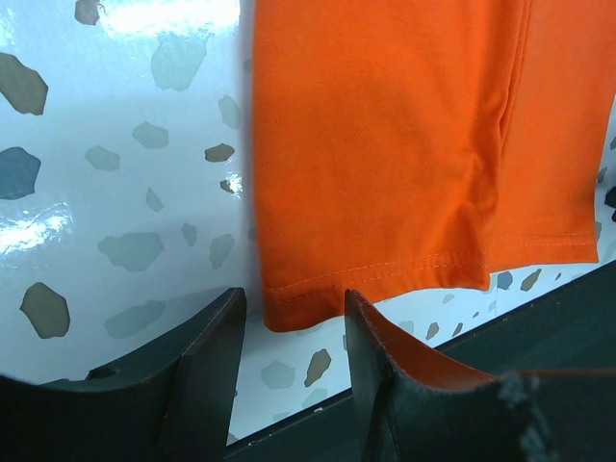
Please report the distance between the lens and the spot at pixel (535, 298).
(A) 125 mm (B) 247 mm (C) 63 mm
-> B
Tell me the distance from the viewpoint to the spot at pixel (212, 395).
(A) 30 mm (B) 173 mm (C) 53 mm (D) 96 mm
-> D
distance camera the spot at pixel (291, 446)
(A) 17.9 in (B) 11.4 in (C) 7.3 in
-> C
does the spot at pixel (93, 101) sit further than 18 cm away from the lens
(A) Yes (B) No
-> B
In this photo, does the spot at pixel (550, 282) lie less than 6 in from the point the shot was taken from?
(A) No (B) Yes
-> A
